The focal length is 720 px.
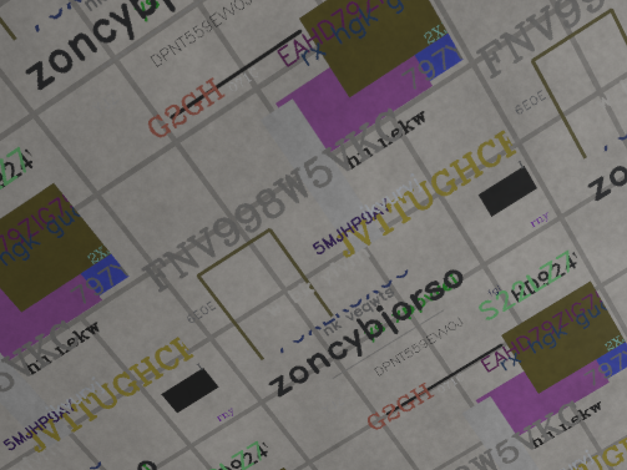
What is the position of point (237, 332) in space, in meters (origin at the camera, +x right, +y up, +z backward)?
(-0.030, -0.039, -0.293)

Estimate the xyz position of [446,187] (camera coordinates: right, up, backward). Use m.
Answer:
(0.052, 0.018, -0.277)

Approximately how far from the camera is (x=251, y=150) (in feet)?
0.884

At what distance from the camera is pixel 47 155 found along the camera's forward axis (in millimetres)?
267

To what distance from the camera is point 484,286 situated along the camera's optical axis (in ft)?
0.954

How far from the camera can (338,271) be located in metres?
0.286

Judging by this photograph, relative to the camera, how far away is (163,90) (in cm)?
26.1

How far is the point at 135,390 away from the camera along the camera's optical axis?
0.982 ft

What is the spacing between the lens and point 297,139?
269mm

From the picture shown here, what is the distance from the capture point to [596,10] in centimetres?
25.8

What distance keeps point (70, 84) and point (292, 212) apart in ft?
0.303

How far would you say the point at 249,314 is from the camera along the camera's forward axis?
0.954 ft

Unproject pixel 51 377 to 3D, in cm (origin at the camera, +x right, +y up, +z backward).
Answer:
(-10.5, -5.7, -29.6)
